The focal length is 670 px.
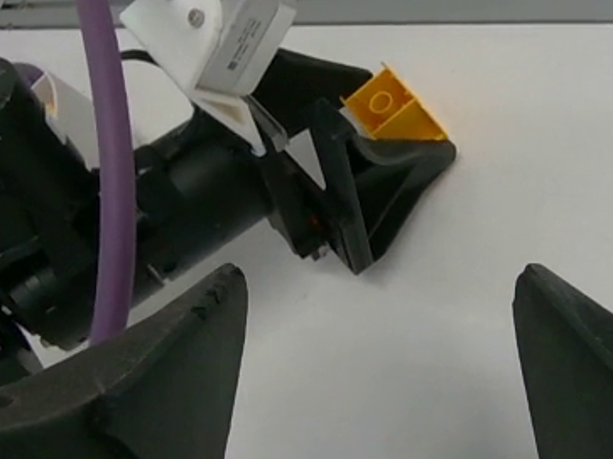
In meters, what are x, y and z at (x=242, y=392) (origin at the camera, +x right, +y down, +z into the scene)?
(-0.034, 0.087, 0.373)

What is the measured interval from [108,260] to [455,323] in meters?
0.184

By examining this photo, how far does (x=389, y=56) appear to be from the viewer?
1.361 feet

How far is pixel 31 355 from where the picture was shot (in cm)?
27.7

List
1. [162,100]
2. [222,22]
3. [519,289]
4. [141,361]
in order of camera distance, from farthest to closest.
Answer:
[162,100] → [222,22] → [519,289] → [141,361]

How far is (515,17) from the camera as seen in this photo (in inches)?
15.63

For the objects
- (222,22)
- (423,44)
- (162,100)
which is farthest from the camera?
(162,100)

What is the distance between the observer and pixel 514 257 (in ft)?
1.058

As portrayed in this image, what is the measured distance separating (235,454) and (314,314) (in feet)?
0.268

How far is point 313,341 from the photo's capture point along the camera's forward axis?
0.363m

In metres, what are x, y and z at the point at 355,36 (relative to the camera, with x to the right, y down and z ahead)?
(0.032, -0.129, 0.437)

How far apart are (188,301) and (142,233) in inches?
6.26

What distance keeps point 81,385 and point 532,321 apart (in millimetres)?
82

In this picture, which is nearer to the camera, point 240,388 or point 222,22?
point 222,22

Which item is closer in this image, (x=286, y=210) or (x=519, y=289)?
(x=519, y=289)

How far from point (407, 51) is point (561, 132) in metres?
0.119

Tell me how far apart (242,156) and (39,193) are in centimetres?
7.9

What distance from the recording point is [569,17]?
0.376 m

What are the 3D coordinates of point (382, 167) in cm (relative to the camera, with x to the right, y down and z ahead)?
(3.4, -2.8, 30.0)

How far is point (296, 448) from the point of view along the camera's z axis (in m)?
0.344

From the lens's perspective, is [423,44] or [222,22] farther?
[423,44]

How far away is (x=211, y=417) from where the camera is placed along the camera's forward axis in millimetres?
124

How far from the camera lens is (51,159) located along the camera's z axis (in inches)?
9.42
